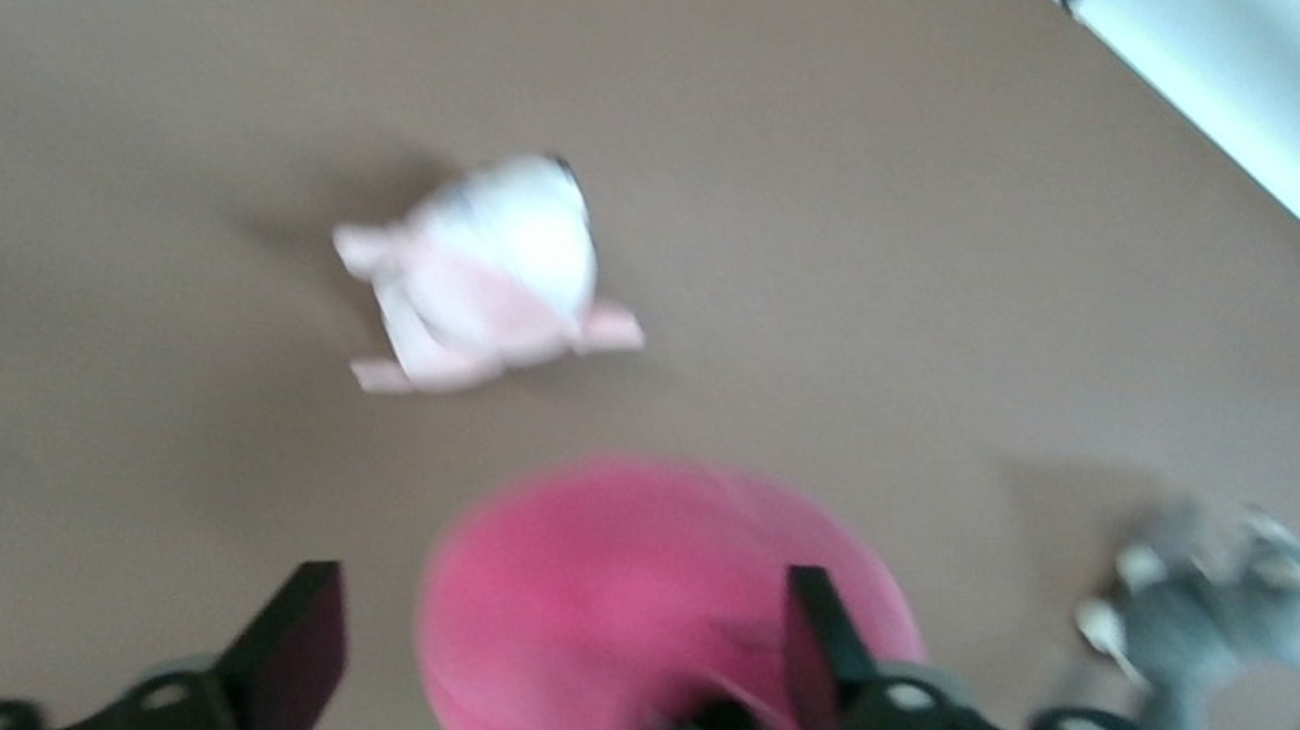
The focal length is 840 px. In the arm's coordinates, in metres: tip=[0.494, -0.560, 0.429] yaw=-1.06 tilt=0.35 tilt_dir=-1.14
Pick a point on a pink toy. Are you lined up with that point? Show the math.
Pink toy: pixel (605, 597)
Spot straight below the gripper: (557, 611)
Error right in the image ≈ 0.009 m
Error up in the image ≈ 0.003 m
Image right, in the arm's axes = (cos(yaw), sin(yaw)) = (cos(-1.06), sin(-1.06)) = (0.489, -0.872)
Image up, in the arm's axes = (-sin(yaw), cos(yaw)) = (0.872, 0.489)
Move = error right * image right + error up * image up = 0.009 * (0.489, -0.872) + 0.003 * (0.872, 0.489) = (0.007, -0.006) m
Goal = tip + move = (0.494, -0.560) + (0.007, -0.006) = (0.501, -0.566) m
Distance to move = sqrt(0.007^2 + (-0.006)^2) = 0.009 m
Lined up (within 0.02 m)? 0.009 < 0.02, so yes
